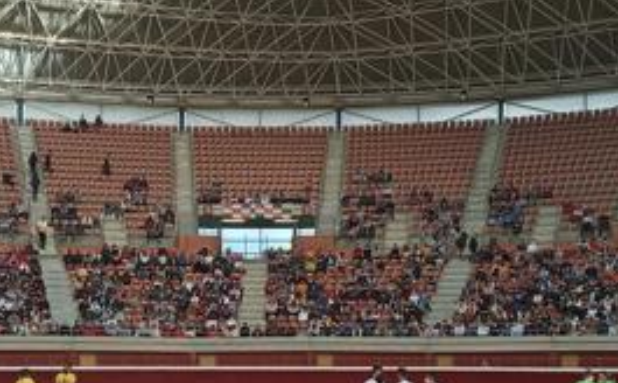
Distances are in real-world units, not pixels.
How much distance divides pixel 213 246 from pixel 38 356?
37.0ft

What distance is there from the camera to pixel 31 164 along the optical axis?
47.4 m

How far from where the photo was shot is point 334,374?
129 feet

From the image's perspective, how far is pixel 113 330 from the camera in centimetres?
3991

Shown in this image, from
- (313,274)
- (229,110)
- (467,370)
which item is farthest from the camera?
(229,110)

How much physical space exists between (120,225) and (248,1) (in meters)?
11.4

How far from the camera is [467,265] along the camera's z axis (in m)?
44.2

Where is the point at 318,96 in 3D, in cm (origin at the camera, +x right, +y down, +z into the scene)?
(44, -461, 5273)

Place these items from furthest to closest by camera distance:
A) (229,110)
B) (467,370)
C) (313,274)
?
1. (229,110)
2. (313,274)
3. (467,370)

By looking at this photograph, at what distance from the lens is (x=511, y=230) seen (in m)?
45.7

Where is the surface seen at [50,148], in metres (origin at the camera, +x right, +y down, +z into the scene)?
(-12.26, -2.03, 49.97)

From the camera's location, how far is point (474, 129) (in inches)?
2029

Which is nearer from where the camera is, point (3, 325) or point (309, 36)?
point (3, 325)

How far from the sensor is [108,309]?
41304 mm

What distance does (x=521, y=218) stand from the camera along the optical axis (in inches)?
1814

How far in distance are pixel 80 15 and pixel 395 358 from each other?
1975cm

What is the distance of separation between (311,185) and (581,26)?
45.4 ft

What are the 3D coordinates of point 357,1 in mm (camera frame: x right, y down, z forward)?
(2104, -8218, 47010)

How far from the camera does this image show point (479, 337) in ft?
128

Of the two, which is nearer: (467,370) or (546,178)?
(467,370)

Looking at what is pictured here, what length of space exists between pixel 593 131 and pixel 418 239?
971cm

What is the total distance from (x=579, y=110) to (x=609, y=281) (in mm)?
12255
